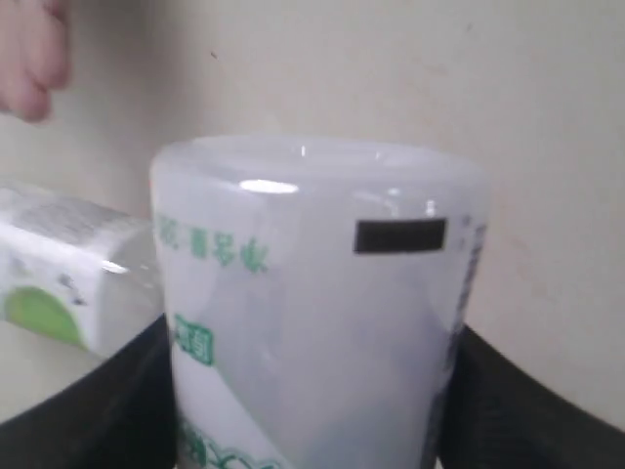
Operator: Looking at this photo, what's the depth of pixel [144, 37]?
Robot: 23.5 centimetres
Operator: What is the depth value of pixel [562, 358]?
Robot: 23.4 centimetres
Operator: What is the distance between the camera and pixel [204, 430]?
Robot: 8.5 centimetres
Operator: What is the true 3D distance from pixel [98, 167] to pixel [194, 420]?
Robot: 21.2 centimetres
